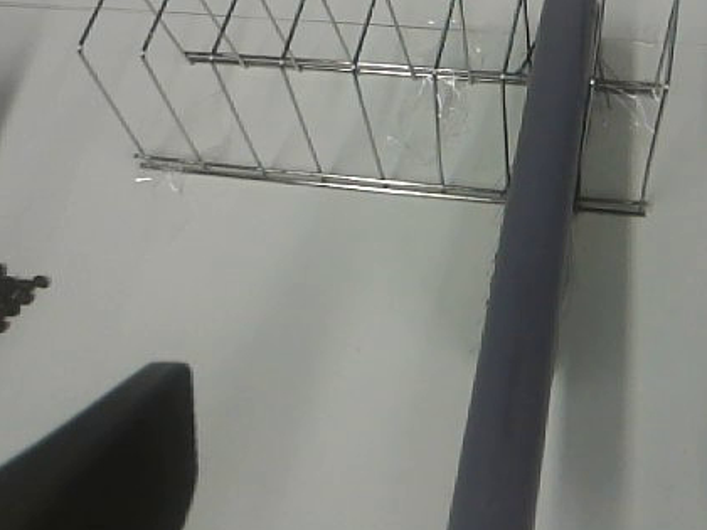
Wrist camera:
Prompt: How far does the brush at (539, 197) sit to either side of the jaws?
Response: Right: 41 millimeters

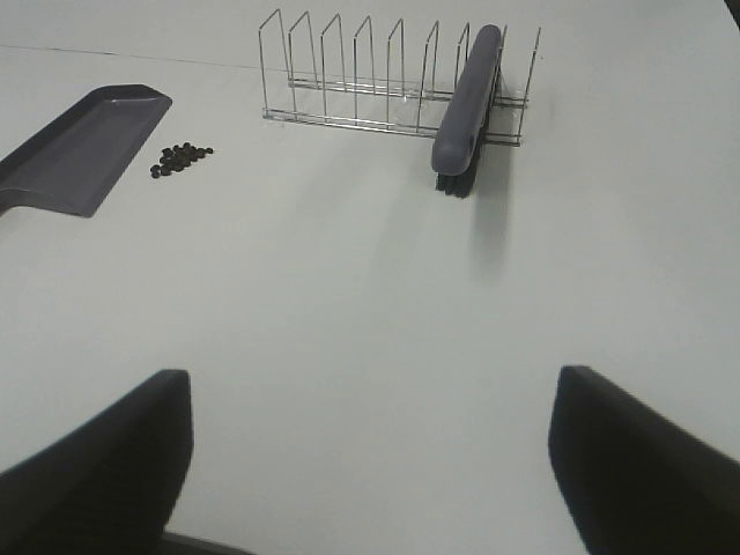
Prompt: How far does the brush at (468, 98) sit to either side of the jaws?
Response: Right: 92 millimeters

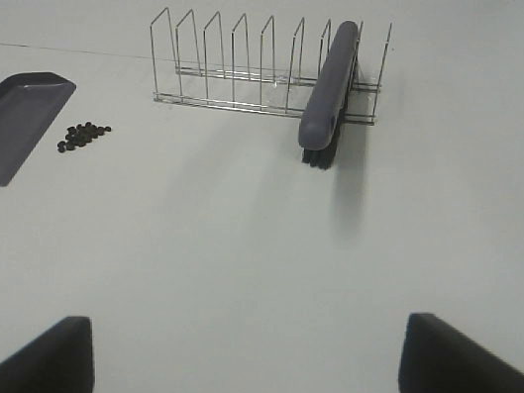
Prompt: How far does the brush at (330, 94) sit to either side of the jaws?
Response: Right: 89 millimeters

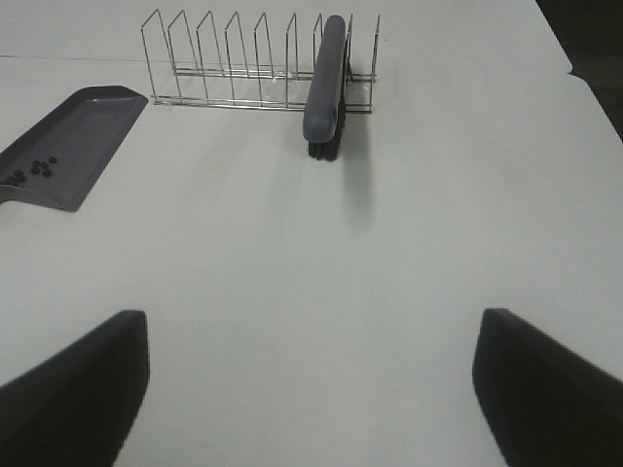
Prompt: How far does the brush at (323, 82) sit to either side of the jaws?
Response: Right: 20 millimeters

